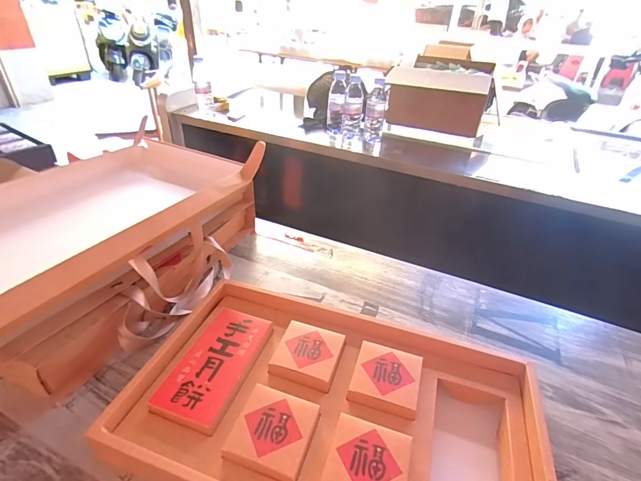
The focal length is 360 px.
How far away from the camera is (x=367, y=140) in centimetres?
112.8

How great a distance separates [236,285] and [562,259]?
1.137 m

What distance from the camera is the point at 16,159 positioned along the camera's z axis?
3.414ft

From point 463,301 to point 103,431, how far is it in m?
0.577

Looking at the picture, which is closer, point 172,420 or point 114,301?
point 172,420

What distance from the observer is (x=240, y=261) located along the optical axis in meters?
0.749

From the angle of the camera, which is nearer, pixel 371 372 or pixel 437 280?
pixel 371 372

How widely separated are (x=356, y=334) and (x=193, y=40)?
8.070 ft

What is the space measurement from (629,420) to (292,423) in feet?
1.516

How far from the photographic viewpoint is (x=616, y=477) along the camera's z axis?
0.428m

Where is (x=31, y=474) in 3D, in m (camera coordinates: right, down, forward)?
(-0.325, 0.263, 0.407)

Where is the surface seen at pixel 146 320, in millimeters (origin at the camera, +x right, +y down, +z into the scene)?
(-289, 133, 601)

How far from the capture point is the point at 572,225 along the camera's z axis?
3.855ft

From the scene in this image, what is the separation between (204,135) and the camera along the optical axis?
1349 mm

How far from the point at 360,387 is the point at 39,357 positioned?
400 mm

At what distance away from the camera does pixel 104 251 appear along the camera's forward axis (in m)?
0.472

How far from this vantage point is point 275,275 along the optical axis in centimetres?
71.2

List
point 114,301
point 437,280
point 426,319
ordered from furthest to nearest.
point 437,280 > point 426,319 > point 114,301

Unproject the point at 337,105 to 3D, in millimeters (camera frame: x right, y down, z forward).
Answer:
(53, -417, 1117)

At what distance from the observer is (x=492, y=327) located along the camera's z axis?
24.47 inches

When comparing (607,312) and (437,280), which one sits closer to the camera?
(437,280)

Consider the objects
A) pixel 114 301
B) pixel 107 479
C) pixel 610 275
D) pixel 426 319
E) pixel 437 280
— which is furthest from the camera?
pixel 610 275

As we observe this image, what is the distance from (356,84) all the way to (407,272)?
24.73 inches
